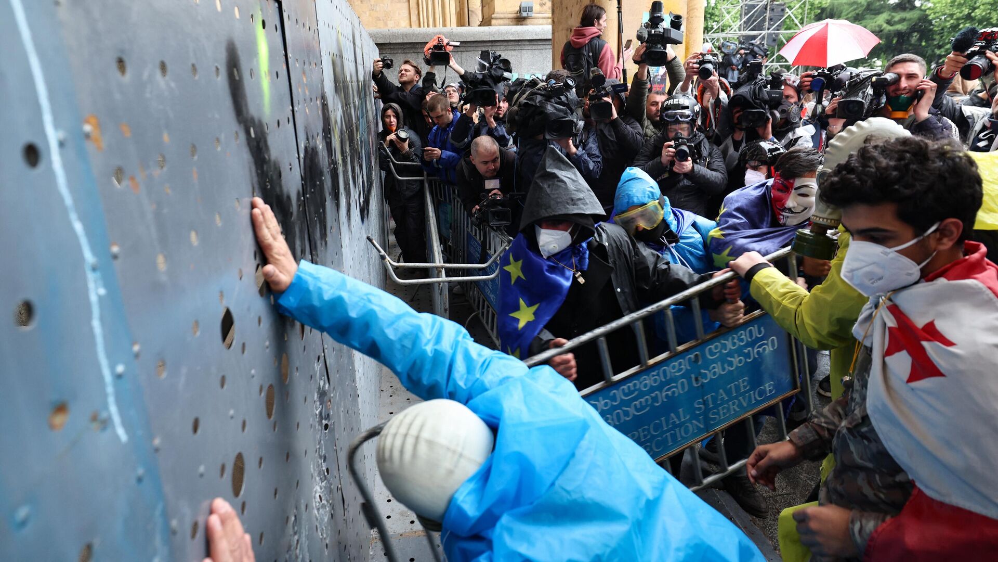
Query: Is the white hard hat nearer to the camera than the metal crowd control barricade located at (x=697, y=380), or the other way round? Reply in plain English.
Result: The white hard hat, by the look of it.
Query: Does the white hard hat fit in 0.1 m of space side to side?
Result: No.
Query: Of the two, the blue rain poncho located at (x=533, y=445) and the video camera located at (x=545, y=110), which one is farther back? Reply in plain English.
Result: The more distant is the video camera.
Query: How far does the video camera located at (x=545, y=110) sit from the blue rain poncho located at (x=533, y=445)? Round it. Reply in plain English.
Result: Just about 2.7 m.
